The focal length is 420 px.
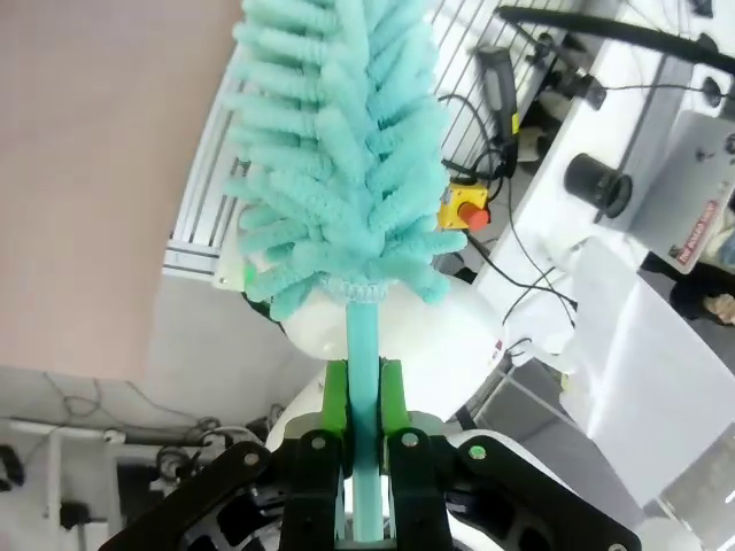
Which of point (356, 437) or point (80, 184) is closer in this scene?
point (356, 437)

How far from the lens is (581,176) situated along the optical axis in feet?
2.093

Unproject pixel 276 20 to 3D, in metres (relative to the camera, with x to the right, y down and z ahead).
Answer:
(-0.026, -0.081, 0.108)

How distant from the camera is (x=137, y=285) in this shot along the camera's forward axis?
1.399ft

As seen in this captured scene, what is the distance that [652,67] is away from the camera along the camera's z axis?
0.589m

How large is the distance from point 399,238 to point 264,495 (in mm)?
85

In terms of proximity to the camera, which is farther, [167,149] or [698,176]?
[698,176]

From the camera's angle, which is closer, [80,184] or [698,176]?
[80,184]

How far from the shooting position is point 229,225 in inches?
23.88

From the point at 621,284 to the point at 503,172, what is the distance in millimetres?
292

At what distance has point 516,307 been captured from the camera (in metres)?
0.821

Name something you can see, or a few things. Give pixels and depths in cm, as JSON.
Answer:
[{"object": "teal fluffy duster", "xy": [333, 149], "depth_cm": 11.1}]

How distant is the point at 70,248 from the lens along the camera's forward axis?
1.183 feet

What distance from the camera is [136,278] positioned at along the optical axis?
0.421 metres

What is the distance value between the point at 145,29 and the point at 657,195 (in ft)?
3.189

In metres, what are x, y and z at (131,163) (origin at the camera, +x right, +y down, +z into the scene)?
(-0.219, -0.117, 0.349)

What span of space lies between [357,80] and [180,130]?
1.026ft

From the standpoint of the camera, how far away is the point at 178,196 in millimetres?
394
